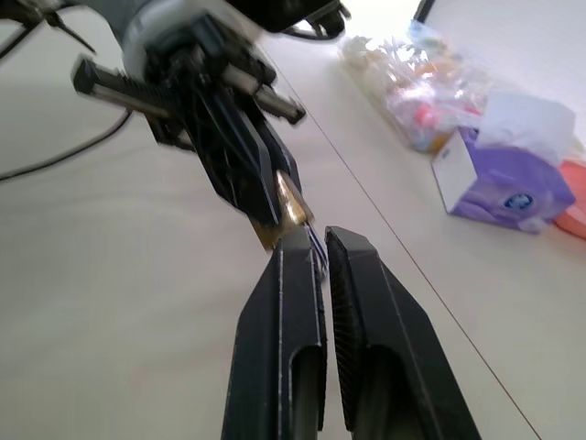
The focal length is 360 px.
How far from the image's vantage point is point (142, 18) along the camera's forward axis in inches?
5.91

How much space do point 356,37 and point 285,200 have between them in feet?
1.808

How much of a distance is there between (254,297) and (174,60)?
0.121 m

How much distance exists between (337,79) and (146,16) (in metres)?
0.449

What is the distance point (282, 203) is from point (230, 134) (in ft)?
0.111

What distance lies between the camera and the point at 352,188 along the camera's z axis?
0.391 metres

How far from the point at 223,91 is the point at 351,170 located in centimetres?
28.6

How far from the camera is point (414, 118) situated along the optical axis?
17.19 inches

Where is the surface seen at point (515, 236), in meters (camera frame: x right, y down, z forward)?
(0.250, 0.018, 0.394)

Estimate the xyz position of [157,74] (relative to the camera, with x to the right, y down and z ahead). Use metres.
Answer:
(-0.056, -0.062, 0.155)

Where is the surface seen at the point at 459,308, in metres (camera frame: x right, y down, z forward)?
(0.146, 0.076, 0.307)

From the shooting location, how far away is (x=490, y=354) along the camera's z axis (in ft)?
0.932

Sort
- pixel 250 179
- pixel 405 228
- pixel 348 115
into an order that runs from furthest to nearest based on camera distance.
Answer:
pixel 348 115
pixel 405 228
pixel 250 179

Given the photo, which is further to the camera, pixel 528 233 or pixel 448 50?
pixel 448 50

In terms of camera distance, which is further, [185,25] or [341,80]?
[341,80]

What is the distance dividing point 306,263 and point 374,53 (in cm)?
54.9

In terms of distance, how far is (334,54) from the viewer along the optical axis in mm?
609

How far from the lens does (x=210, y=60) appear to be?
141 mm

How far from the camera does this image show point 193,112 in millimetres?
147

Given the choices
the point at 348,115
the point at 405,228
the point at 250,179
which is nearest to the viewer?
the point at 250,179

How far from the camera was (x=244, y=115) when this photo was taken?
0.480 ft

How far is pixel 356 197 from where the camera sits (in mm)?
383

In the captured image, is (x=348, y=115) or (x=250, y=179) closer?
(x=250, y=179)
